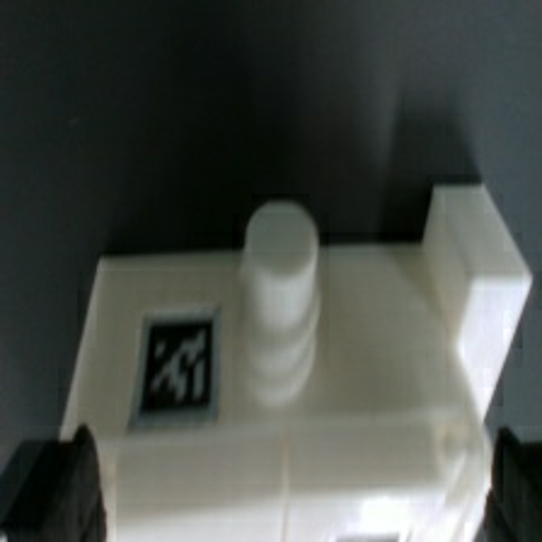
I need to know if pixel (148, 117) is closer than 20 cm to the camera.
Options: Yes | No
Yes

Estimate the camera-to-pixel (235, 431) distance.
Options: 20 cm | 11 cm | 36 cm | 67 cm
11 cm

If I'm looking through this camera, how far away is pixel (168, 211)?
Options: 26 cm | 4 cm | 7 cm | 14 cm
14 cm

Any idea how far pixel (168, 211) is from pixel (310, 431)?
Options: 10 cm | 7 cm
7 cm

